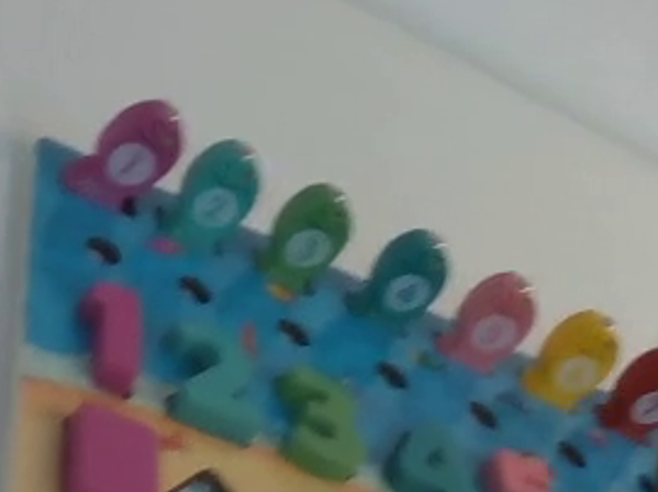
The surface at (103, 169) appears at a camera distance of 46.7 cm.
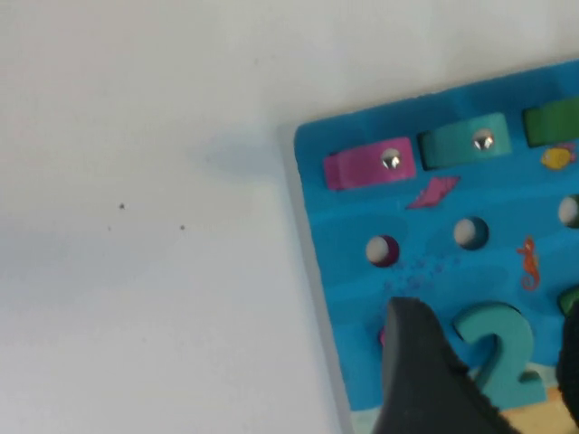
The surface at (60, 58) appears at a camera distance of 22.4 cm.
